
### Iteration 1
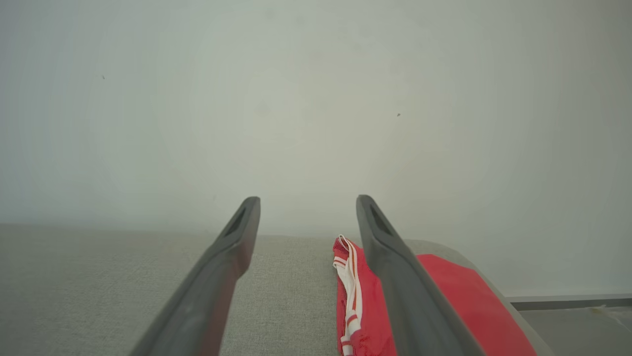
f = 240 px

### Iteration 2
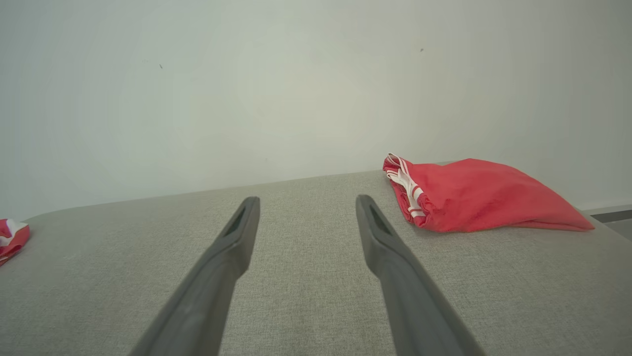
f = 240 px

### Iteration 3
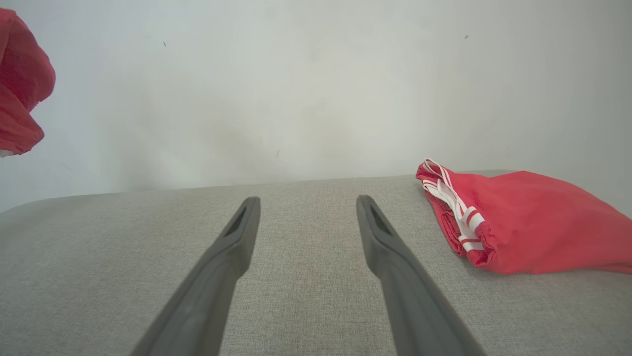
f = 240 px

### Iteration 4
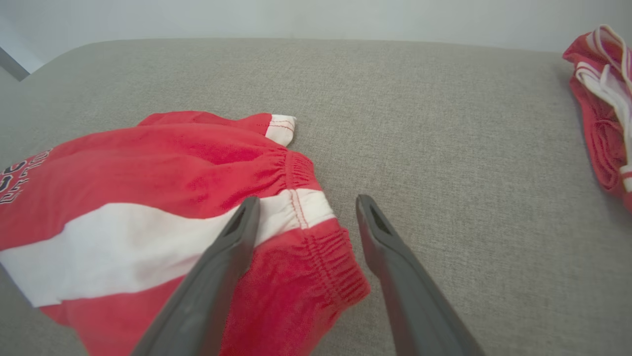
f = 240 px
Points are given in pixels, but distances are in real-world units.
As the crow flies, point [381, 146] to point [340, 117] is 4.7 centimeters.
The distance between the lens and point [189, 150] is 15.4 centimeters.
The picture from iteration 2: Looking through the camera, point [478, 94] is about 54.0 centimeters away.
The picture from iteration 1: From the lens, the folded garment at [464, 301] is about 26.5 centimeters away.
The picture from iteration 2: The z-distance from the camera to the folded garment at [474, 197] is 28.5 centimeters.
